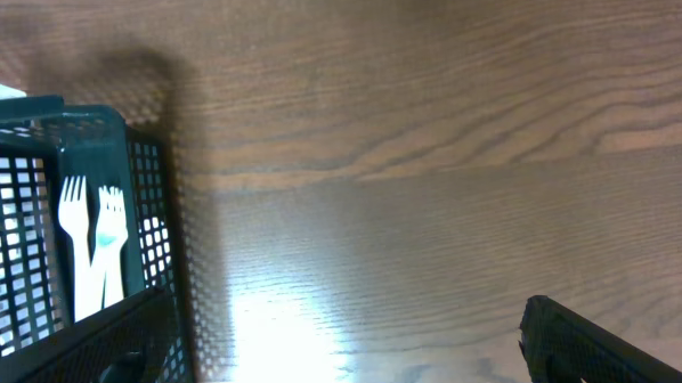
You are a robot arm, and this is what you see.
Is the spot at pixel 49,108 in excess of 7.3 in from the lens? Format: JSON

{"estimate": true}

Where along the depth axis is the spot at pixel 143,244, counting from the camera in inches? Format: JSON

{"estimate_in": 11.3}

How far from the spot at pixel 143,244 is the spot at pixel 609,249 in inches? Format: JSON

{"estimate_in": 16.1}

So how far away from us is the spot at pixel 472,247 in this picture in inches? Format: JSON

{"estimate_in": 13.6}

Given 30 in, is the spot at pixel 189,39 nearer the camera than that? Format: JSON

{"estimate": true}

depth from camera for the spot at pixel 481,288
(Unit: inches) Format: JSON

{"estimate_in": 13.7}

